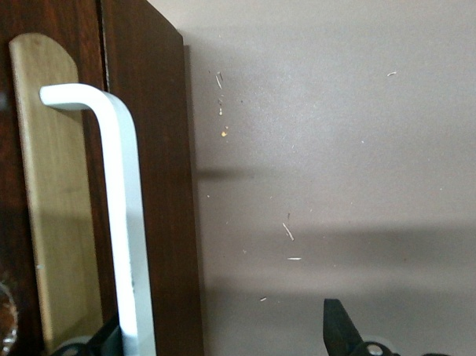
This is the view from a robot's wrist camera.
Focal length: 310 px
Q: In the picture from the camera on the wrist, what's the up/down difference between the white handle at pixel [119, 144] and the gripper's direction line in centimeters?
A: The vertical component of the white handle at pixel [119, 144]'s offset from the gripper axis, in the wrist image, is 8.4 centimeters up.
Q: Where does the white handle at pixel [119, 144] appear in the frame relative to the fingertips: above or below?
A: The white handle at pixel [119, 144] appears above the fingertips in the frame.
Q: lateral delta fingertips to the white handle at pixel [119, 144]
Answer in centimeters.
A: Taken left-right from the claw, the white handle at pixel [119, 144] is located 4.1 centimeters to the left.
